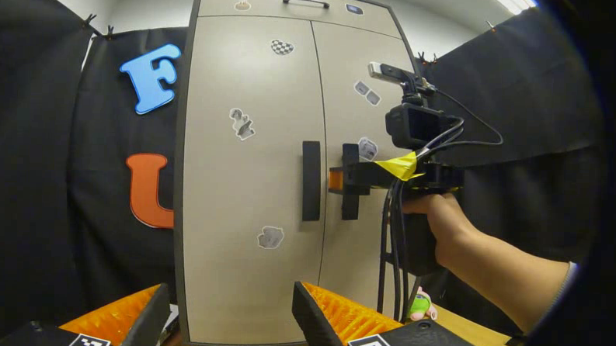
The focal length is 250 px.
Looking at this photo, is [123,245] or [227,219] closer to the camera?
[227,219]

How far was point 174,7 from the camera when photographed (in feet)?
3.645

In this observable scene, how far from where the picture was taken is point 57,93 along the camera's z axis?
46.3 cm

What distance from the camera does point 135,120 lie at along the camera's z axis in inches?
28.40

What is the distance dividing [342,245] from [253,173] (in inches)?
8.58

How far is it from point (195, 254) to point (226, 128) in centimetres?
25.1

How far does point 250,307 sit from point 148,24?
5.717 feet

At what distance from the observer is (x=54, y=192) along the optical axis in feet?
1.538

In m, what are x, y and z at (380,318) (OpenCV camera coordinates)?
(0.040, 0.075, 0.095)

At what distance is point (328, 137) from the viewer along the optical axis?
1.432 ft

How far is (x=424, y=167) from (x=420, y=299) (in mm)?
636

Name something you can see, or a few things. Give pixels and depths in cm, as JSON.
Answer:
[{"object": "small green toy", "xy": [421, 303], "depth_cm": 59.3}, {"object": "shoe cabinet", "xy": [256, 206], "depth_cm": 40.0}, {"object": "top drawer", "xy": [294, 8], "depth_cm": 45.3}]

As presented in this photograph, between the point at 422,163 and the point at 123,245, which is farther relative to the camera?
the point at 123,245

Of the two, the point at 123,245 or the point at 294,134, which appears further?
the point at 123,245

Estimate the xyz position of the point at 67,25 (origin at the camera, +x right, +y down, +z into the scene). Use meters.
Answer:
(-0.800, -0.664, 0.415)

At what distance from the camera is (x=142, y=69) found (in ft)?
2.402

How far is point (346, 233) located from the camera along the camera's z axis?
439 mm

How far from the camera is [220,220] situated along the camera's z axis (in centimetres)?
38.3
